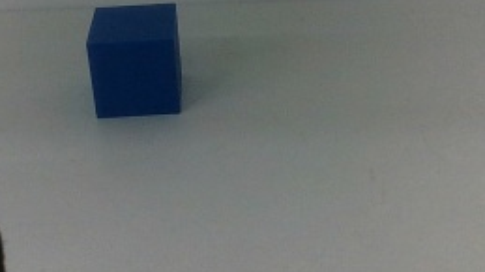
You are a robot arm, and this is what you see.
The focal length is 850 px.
* **distance camera to the blue cube near column 133, row 60:** 49.0 centimetres.
* **the blue cube near column 133, row 60 span across:** 5.3 centimetres.
